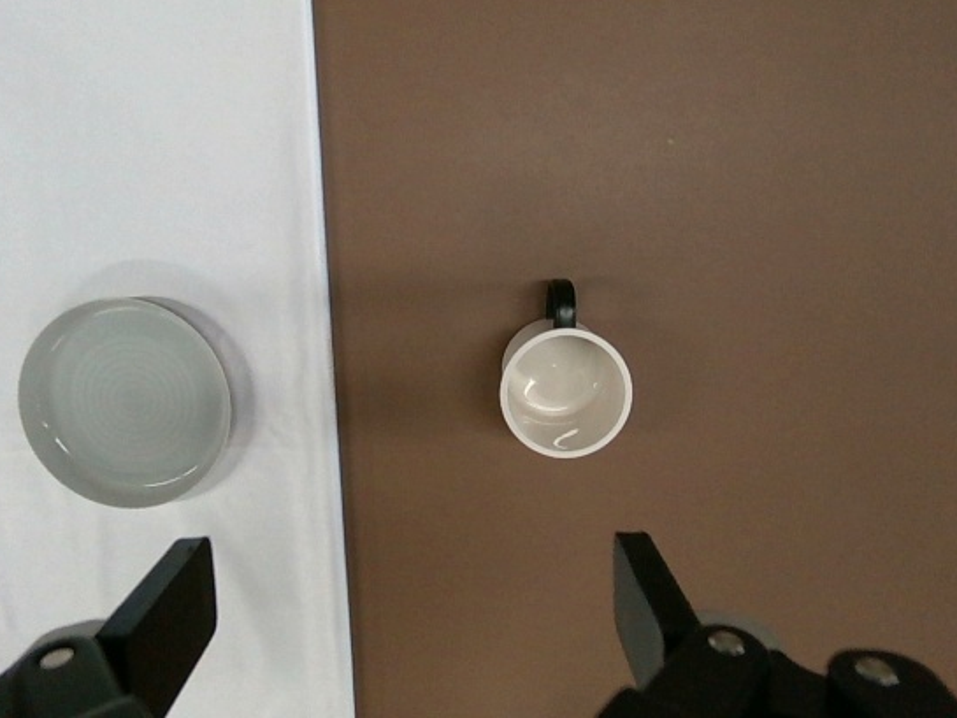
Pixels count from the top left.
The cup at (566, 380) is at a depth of 0.57 metres.
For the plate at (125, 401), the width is 0.18 metres.
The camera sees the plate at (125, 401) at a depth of 0.59 metres.
